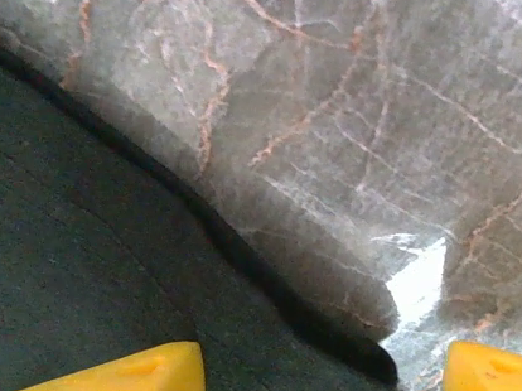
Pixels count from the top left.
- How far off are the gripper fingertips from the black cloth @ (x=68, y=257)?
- 57 mm
